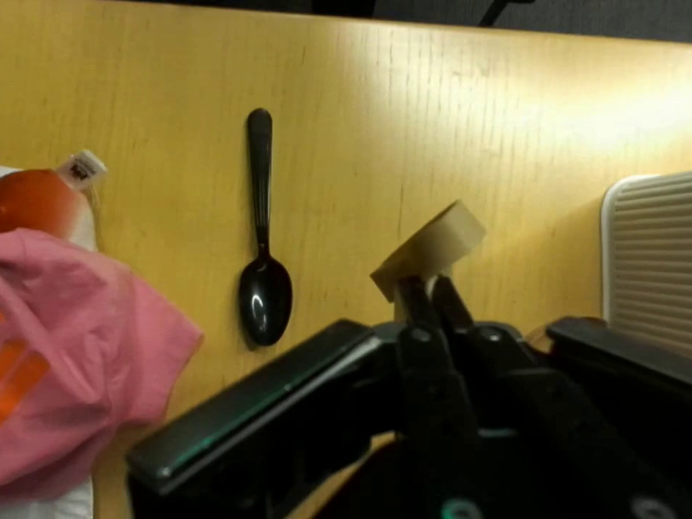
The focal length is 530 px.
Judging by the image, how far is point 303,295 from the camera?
0.354 metres

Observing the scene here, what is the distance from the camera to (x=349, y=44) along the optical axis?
36.3cm

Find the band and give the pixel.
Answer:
(435, 244)

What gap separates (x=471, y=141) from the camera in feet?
1.193

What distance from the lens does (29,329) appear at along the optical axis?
27.8cm

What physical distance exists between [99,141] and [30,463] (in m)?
0.203

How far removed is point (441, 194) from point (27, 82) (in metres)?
0.290

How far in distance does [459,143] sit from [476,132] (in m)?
0.014

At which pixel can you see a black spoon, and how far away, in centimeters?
(264,288), 34.0 centimeters

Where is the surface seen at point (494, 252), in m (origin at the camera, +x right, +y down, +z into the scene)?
(0.101, -0.005, 0.361)

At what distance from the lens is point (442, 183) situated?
1.187ft

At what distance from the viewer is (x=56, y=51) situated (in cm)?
35.5

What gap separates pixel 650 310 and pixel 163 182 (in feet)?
1.038

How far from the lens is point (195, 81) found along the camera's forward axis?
358 millimetres

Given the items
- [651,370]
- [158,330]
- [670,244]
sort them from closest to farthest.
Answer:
[651,370] < [670,244] < [158,330]

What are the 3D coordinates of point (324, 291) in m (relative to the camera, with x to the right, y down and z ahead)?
(-0.015, 0.022, 0.354)

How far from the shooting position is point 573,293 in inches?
14.30

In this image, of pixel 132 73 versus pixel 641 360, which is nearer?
pixel 641 360

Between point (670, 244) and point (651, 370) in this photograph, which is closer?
point (651, 370)
